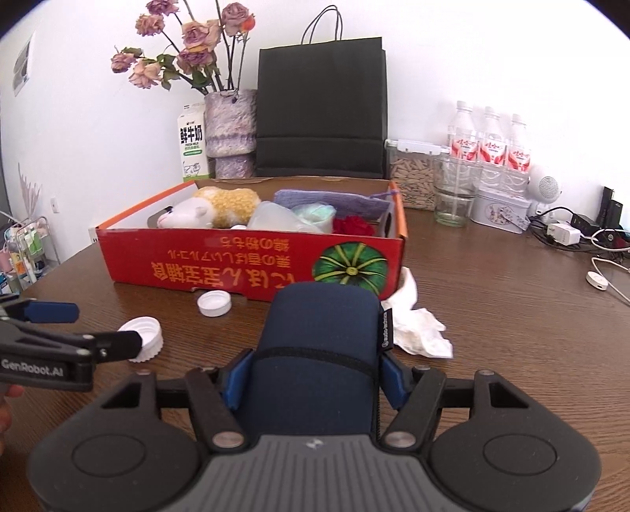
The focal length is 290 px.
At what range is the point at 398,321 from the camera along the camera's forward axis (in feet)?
0.653

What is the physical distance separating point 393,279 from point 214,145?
51.3 cm

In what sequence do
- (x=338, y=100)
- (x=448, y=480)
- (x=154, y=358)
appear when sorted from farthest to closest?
(x=338, y=100) > (x=154, y=358) > (x=448, y=480)

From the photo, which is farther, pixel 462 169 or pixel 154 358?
pixel 462 169

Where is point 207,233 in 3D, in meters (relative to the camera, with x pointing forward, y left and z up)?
(0.228, 0.090, 0.042)

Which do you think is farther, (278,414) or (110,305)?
(110,305)

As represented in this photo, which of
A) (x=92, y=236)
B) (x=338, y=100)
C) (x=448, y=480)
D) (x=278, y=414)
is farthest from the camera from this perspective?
(x=92, y=236)

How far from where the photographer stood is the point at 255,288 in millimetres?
253

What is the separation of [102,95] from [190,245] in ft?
3.272

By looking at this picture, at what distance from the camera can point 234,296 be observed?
266 mm

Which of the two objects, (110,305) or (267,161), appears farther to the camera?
(267,161)

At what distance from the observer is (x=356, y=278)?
22.7 cm

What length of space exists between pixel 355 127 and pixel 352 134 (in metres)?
0.015

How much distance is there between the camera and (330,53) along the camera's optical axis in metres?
0.407

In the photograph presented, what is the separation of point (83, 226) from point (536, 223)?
162.9 centimetres

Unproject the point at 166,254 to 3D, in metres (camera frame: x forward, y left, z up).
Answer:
(0.252, 0.142, 0.028)

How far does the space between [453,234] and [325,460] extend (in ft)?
1.400

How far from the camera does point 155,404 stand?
0.067 m

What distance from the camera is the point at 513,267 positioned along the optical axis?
319 millimetres

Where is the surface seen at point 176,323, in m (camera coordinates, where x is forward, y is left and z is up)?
(0.235, 0.122, -0.034)

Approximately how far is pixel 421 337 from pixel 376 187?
0.265m

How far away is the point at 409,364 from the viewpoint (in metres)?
0.194

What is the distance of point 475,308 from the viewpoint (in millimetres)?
247
